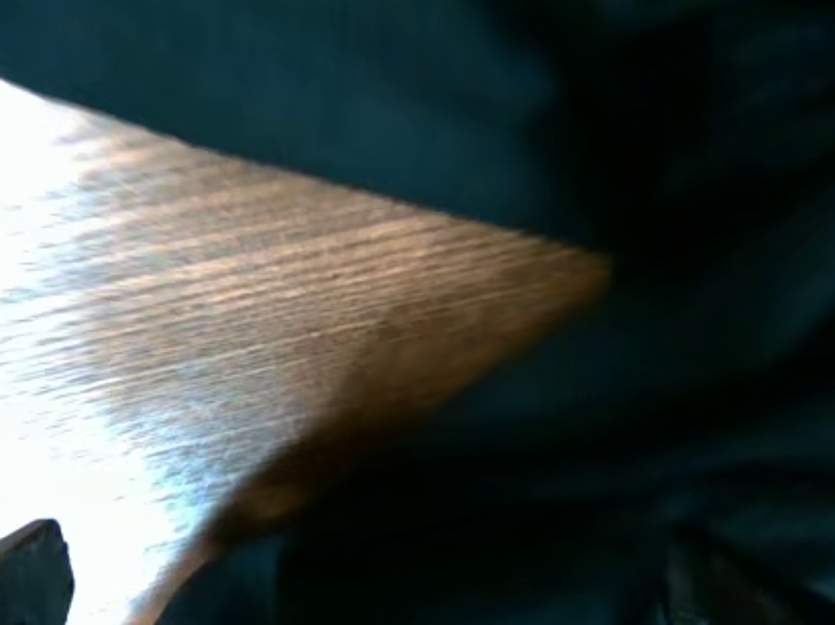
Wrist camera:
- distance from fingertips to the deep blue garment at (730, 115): 9.6 centimetres
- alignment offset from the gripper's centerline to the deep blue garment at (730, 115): right: 6.4 centimetres, then up: 5.4 centimetres
